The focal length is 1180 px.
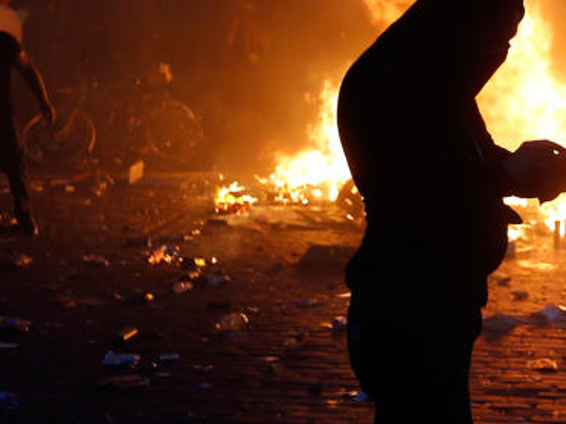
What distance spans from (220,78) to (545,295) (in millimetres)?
14252

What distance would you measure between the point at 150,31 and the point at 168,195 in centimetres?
782

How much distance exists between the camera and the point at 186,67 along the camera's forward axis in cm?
2310

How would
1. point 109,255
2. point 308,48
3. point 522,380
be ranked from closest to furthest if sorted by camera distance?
point 522,380 → point 109,255 → point 308,48

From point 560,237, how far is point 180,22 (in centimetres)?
1453

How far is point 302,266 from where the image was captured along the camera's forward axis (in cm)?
1038

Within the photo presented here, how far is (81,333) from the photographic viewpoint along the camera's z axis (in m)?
7.96

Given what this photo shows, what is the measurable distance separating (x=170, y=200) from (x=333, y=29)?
10.5 m

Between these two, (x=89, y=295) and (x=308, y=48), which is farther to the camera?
(x=308, y=48)

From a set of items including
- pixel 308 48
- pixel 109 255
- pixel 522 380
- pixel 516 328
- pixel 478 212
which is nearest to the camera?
pixel 478 212

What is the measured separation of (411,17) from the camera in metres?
3.06

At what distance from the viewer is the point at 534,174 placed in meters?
3.06

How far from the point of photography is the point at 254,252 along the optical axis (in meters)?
11.2

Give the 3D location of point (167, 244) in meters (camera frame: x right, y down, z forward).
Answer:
(-1.08, 0.30, 11.51)

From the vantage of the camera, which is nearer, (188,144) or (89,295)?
(89,295)

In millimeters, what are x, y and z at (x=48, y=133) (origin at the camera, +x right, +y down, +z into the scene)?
(-3502, -1199, 18369)

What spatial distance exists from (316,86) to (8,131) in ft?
37.4

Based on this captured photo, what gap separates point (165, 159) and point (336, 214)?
6582 millimetres

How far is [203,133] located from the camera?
19751mm

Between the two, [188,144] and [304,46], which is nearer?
[188,144]

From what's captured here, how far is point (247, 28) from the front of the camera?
2266cm

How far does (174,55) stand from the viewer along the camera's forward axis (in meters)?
23.4

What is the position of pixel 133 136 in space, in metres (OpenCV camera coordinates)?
(-2.33, -1.20, 19.04)
